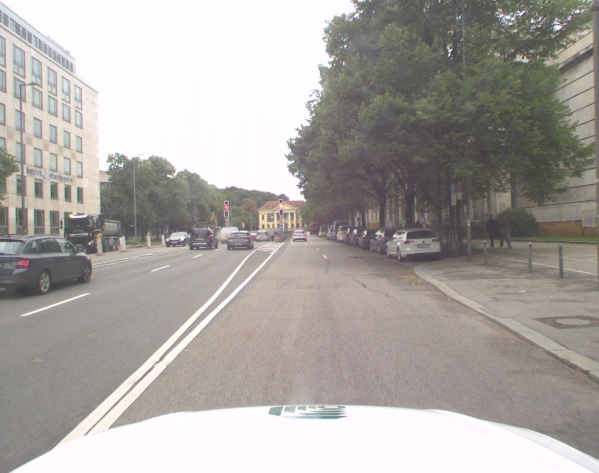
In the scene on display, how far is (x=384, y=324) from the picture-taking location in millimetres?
7377

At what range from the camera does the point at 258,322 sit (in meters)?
7.75

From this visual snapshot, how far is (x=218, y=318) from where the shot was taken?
808 centimetres

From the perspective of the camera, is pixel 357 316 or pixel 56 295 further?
pixel 56 295

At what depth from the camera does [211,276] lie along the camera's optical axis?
15.3 meters

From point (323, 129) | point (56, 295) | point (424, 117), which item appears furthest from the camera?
point (323, 129)

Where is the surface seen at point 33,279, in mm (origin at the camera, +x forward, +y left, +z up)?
(10836, 6098, -983)

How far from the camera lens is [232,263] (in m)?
20.8

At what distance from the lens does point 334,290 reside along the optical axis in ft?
37.5

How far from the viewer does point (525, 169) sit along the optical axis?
64.3 feet

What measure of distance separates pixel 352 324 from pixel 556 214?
31134mm

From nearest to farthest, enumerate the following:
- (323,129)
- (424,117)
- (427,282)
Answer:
(427,282)
(424,117)
(323,129)

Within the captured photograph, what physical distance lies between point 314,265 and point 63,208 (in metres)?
42.6

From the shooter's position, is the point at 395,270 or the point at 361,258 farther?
the point at 361,258

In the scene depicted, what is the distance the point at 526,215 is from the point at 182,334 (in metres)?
33.7

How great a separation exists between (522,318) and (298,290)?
17.8ft

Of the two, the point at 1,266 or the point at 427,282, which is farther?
the point at 427,282

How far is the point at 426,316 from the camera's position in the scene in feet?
26.2

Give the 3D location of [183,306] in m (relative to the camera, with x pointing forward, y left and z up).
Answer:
(9.33, 2.30, -1.35)

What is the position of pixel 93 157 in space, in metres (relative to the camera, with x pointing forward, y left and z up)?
(60.15, 26.42, 9.99)

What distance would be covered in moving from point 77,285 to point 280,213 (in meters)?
56.3

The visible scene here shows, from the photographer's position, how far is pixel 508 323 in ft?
23.1

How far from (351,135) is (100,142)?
2130 inches
